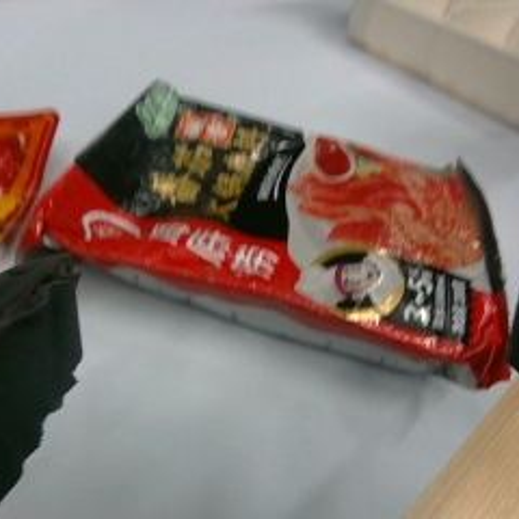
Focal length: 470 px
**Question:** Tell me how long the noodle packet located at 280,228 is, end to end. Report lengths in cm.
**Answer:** ~19.2 cm

